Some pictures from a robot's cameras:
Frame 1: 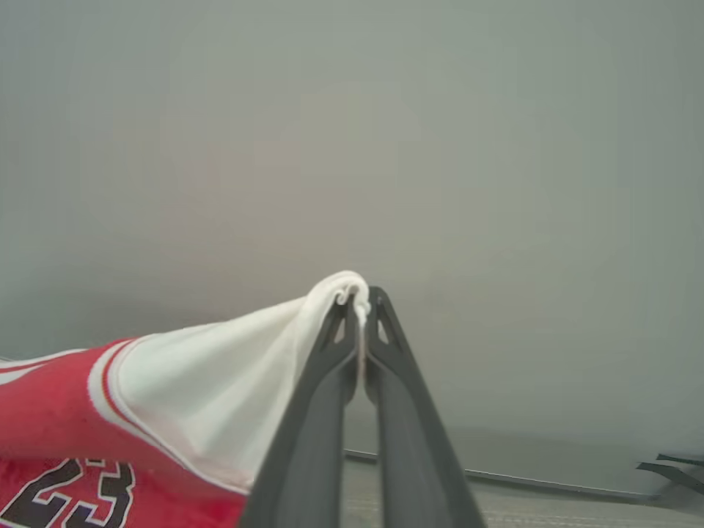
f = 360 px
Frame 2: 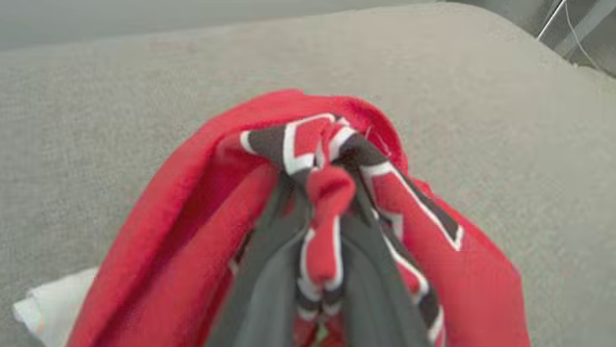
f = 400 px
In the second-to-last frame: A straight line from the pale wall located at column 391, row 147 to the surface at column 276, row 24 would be 3.9 inches long.
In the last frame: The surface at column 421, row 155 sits 11.5 inches from the camera.
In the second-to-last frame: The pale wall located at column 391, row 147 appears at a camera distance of 9.5 inches.
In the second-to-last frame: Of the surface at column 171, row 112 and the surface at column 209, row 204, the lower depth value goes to the surface at column 171, row 112.
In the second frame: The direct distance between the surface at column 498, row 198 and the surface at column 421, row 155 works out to 2.4 inches.
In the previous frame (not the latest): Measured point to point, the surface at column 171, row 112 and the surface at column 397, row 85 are 6.1 inches apart.
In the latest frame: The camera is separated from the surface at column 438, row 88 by 14.1 inches.
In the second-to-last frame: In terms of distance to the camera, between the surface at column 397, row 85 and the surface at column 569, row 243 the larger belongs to the surface at column 569, row 243.
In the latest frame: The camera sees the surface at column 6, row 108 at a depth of 9.0 inches.
